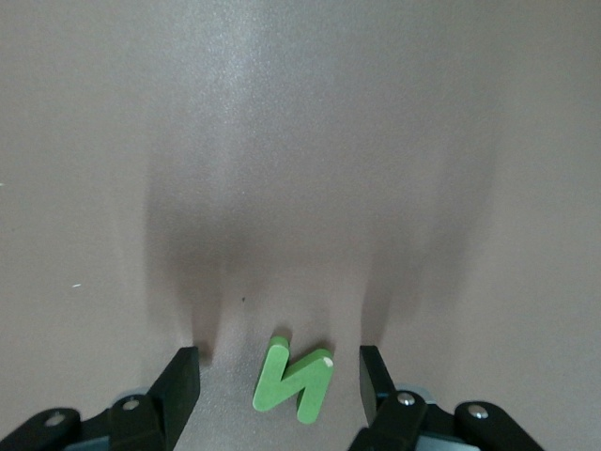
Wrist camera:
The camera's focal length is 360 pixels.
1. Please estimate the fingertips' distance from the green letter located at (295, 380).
0.5 inches
